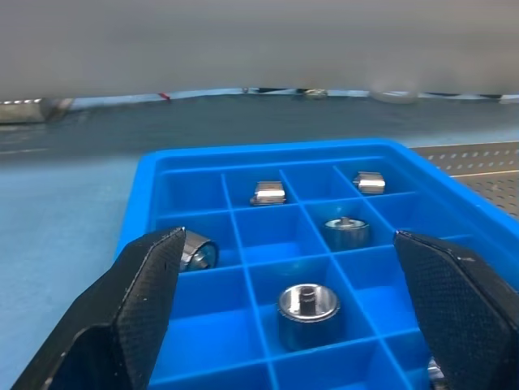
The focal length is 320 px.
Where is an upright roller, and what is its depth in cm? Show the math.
Position in the image: (309, 306)
Endpoints: (279, 319), (339, 313)
Apparent size = sqrt((339 - 279)**2 + (319 - 313)**2) = 60 px
Actual size ~ 3.1 cm
Distance = focal length * actual size / apparent size = 320 * 3.1 / 60 = 16.5 cm
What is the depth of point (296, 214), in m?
0.233
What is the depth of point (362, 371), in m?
0.144
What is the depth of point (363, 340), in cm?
14.1
